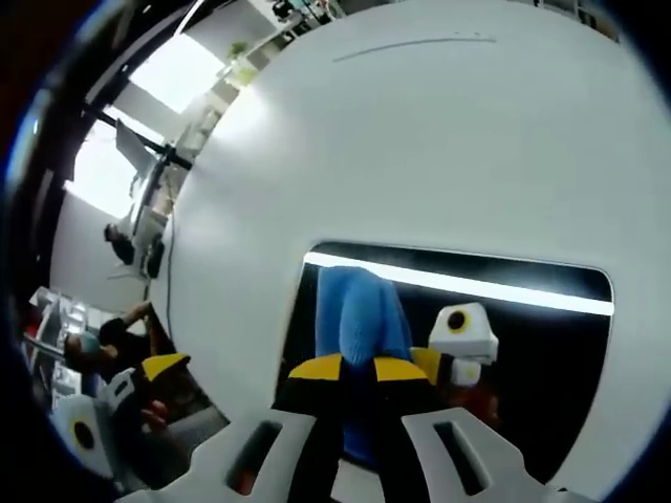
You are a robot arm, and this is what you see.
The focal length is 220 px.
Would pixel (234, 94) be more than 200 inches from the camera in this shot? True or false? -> false
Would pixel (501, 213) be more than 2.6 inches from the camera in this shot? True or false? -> true
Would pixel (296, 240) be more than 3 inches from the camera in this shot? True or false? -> true
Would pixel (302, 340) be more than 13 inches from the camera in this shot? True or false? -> false
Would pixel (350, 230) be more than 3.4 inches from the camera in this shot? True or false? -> true
